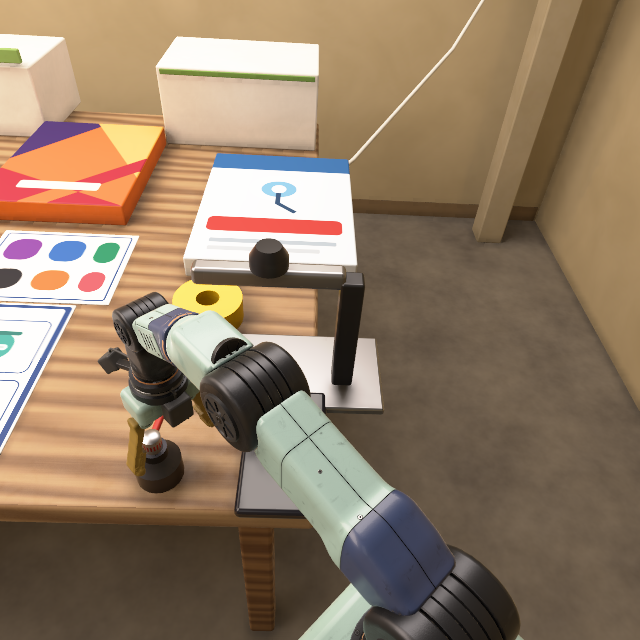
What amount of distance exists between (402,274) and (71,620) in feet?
5.694

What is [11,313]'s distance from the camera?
1.000m

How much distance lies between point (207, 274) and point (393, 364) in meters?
1.324

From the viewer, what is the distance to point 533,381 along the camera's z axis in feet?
6.360

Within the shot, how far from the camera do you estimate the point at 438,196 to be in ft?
8.771

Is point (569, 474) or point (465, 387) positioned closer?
point (569, 474)

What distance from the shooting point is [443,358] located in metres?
2.001

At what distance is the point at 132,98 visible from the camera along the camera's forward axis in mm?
2343

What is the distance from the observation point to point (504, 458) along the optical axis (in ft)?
5.543

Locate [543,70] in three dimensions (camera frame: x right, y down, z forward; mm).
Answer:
(866, -967, 2043)

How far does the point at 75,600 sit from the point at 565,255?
90.40 inches

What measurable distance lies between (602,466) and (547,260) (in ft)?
3.704

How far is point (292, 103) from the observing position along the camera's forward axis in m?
1.478

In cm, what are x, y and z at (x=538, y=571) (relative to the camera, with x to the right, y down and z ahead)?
(59.3, 68.3, 143.2)

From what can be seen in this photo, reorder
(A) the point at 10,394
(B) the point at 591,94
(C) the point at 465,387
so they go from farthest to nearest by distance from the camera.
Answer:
1. (B) the point at 591,94
2. (C) the point at 465,387
3. (A) the point at 10,394

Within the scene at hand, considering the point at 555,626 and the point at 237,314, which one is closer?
the point at 237,314

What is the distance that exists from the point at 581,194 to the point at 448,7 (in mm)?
963

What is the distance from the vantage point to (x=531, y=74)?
6.736ft

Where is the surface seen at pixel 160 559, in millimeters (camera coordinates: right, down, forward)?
(-425, 638, 1405)

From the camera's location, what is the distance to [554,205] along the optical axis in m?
2.556

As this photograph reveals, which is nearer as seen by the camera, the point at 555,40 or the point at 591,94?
the point at 555,40

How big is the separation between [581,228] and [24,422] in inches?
88.45

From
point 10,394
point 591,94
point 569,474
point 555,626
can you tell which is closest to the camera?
point 10,394
